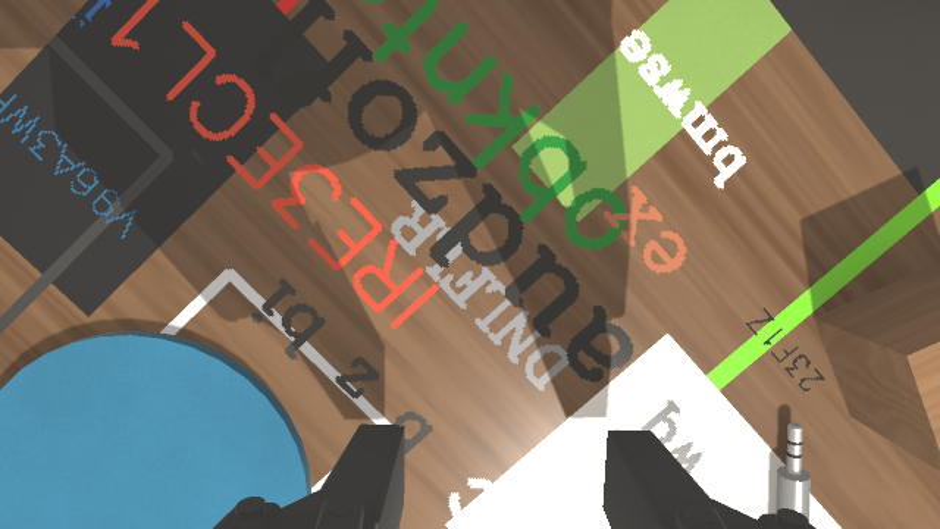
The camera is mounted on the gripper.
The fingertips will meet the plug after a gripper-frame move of 8 centimetres to the right, 1 centimetre down and 1 centimetre forward.
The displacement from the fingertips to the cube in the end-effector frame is 8 centimetres to the right, 3 centimetres up and 1 centimetre back.
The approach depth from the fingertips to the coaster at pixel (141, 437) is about 1 centimetre.
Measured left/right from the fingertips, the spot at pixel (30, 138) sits 11 centimetres to the left.
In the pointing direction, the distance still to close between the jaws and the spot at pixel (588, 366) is 2 centimetres.
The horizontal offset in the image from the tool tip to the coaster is 9 centimetres to the left.
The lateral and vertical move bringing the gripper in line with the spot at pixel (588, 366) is 2 centimetres to the right and 2 centimetres up.
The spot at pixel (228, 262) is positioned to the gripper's left.
